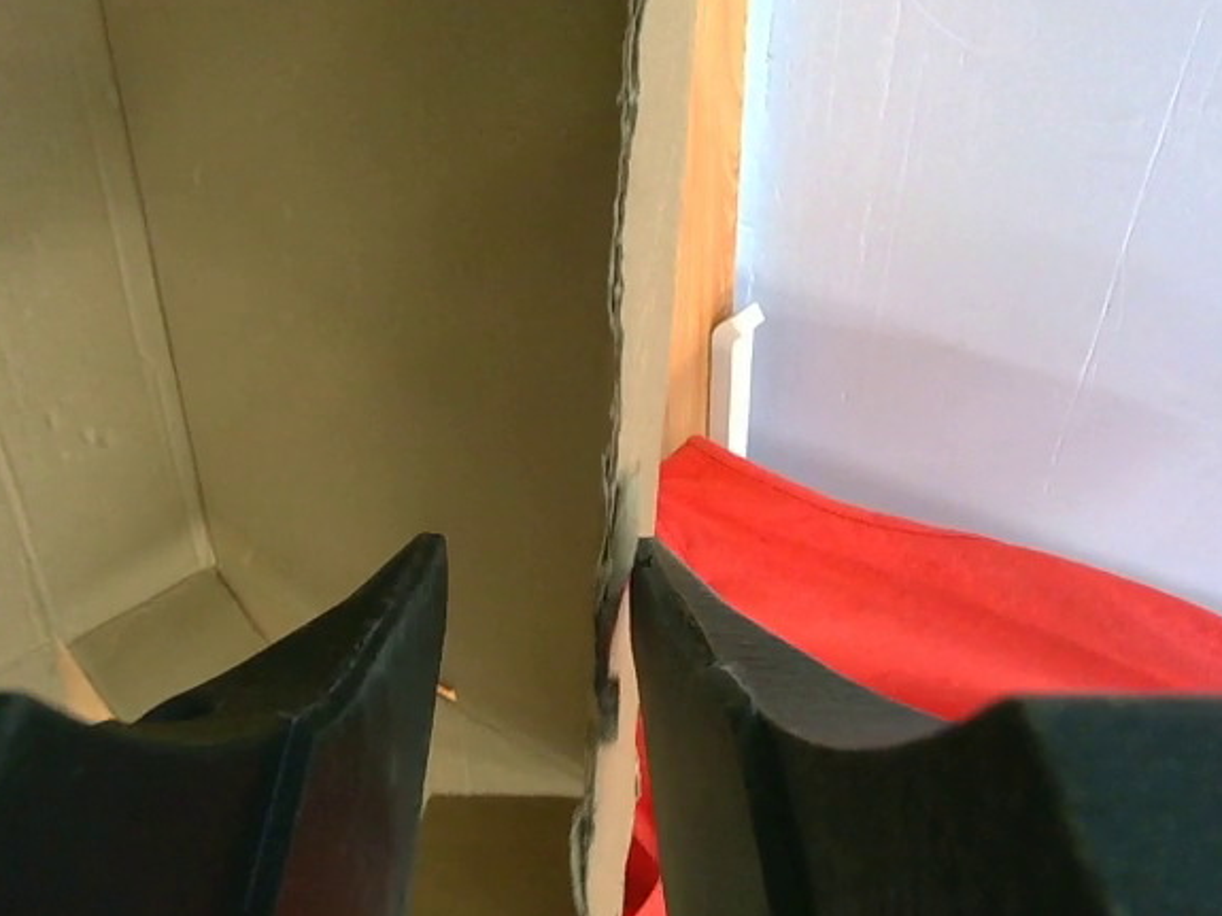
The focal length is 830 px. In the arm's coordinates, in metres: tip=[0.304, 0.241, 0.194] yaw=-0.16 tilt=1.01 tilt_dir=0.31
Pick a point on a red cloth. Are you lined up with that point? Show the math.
Red cloth: pixel (944, 619)
Spot straight below the gripper: (33, 350)
Offset right in the picture ≈ 0.300 m
Offset up in the picture ≈ -0.192 m
Picture right, in the arm's axes = (cos(yaw), sin(yaw)) = (cos(-0.16), sin(-0.16)) = (0.987, -0.159)
Picture up, in the arm's axes = (-sin(yaw), cos(yaw)) = (0.159, 0.987)
Move = offset right · picture right + offset up · picture up = 0.300 · (0.987, -0.159) + (-0.192) · (0.159, 0.987) = (0.266, -0.237) m
Target = tip + move = (0.304, 0.241) + (0.266, -0.237) = (0.570, 0.004) m
Distance to move = √(0.266² + (-0.237)²) = 0.356 m
Lined up (within 0.02 m)? 0.356 ≥ 0.02, so no
